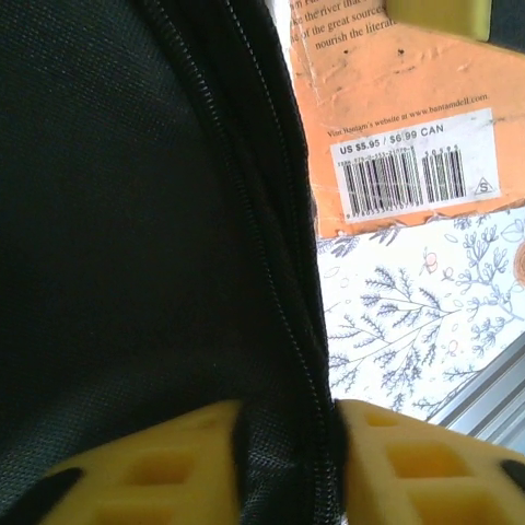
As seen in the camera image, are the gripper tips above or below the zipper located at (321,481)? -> Above
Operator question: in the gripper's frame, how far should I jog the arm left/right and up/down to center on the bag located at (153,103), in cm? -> left by 3.2; up by 6.2
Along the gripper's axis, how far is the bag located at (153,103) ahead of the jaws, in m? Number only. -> 0.036
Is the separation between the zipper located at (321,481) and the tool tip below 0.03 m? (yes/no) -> Yes
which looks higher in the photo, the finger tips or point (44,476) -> The finger tips
